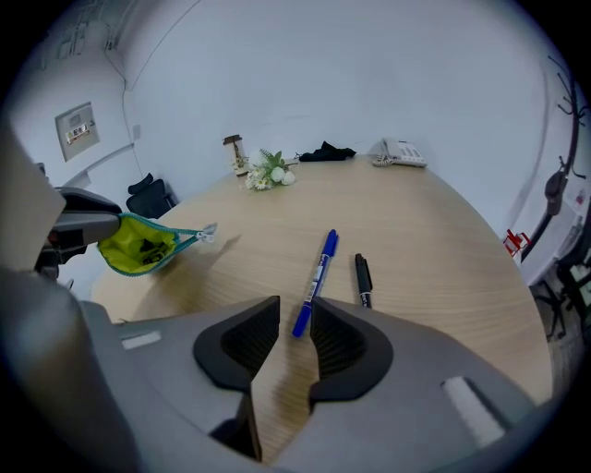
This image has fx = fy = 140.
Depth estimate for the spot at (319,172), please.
approximately 461 millimeters
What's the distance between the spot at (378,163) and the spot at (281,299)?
approximately 535 millimeters
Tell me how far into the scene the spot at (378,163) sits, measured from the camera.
approximately 434 millimeters
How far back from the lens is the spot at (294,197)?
approximately 331 millimeters
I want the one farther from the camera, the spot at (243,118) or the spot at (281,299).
the spot at (243,118)
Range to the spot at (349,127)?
approximately 548 millimeters
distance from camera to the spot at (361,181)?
approximately 349 millimeters
